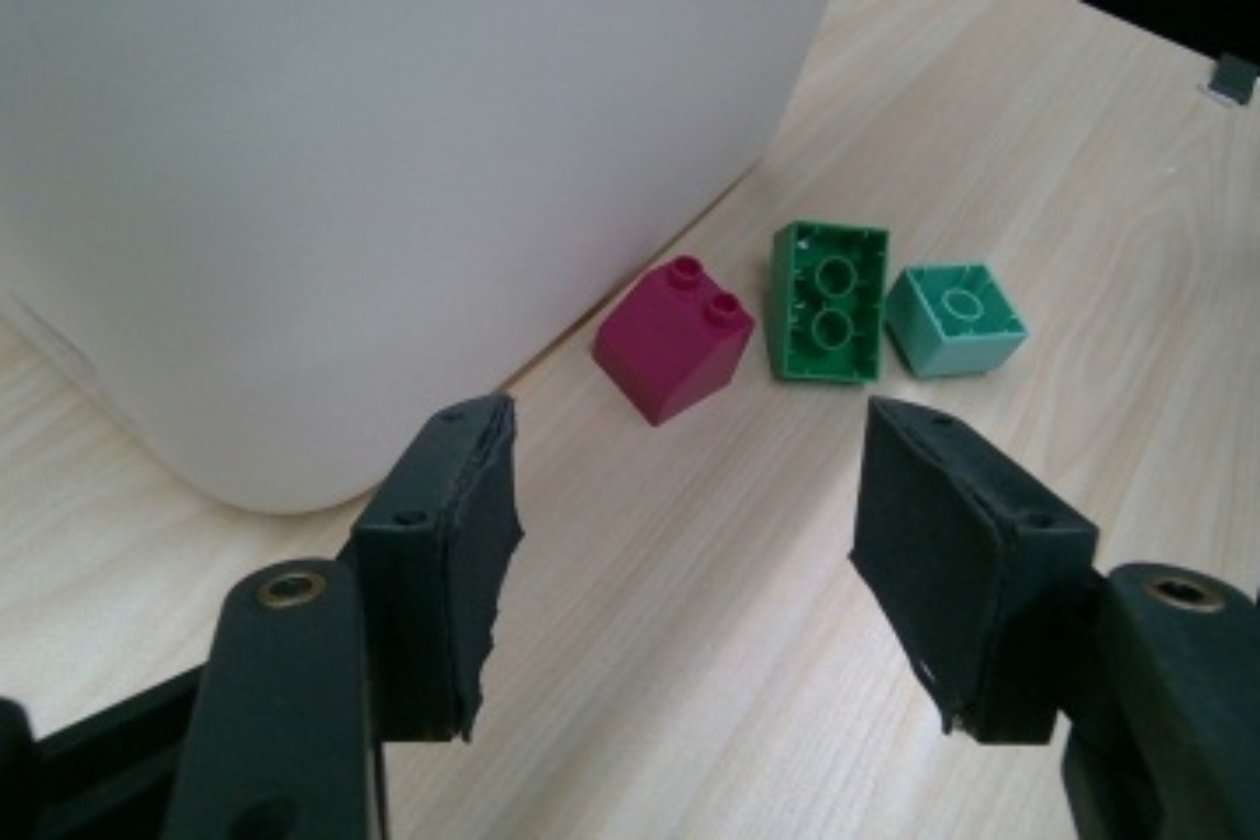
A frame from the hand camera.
Operator: How wide should I open the fingers to get around the magenta block at <673, 330>?
(A) 3.2 inches
(B) 1.6 inches
Robot: (B)
